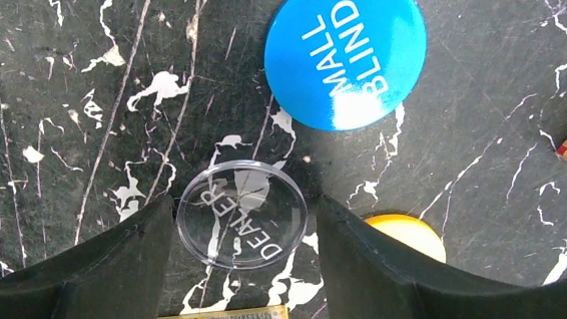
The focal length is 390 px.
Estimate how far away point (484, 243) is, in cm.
16.6
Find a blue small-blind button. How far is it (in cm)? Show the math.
Position in the image: (343, 49)
Endpoints: (263, 50), (426, 50)
Size in pixels = 426 - 263 = 163 px
Physical size ≈ 5.0 cm
Distance from the camera = focal length · physical size / size in pixels = 390 · 5.0 / 163 = 12.0 cm
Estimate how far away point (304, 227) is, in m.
0.159
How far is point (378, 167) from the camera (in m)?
0.147
